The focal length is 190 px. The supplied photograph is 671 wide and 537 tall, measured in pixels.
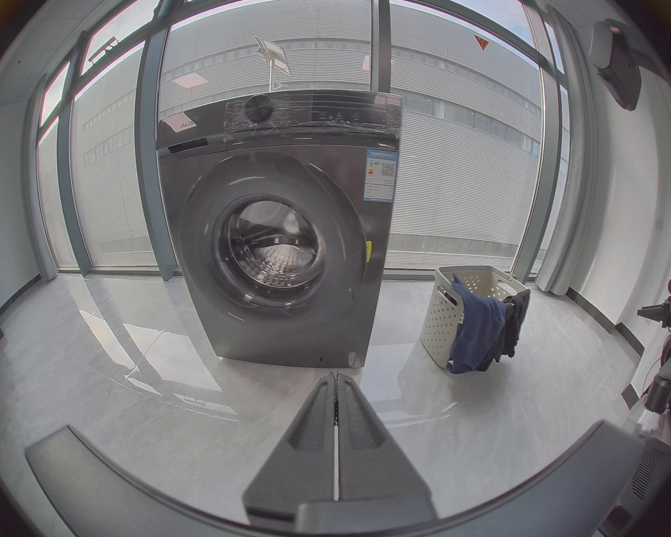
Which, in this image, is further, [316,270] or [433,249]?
[433,249]

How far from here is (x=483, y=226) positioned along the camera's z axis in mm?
1263

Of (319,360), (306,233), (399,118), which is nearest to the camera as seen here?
(399,118)

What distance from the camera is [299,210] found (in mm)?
414

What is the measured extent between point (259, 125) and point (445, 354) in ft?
2.96

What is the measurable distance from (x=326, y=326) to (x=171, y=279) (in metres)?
1.37

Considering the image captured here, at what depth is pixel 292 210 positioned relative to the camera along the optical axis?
1.399 feet

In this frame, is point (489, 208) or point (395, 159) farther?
point (489, 208)

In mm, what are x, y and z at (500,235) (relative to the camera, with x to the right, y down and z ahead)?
(1358, -283, 1297)

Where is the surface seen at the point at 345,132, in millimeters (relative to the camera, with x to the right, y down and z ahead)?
(20, -270, 341)

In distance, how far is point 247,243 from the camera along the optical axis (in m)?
0.49

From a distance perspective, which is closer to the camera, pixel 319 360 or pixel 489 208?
pixel 319 360

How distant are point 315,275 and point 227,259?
0.834 feet

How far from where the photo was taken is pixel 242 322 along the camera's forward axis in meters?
0.52

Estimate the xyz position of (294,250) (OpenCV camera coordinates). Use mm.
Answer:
(-105, -46, 493)

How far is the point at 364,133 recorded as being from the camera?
341mm

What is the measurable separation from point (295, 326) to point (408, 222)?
104.9 centimetres

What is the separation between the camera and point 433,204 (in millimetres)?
1189

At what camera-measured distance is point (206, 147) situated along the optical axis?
0.34 m

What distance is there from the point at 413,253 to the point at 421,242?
96 mm

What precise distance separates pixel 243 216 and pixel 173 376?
2.263 feet

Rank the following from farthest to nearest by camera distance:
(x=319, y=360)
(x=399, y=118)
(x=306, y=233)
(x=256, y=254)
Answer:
(x=319, y=360) > (x=256, y=254) > (x=306, y=233) > (x=399, y=118)

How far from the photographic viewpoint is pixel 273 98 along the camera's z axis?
1.000 ft
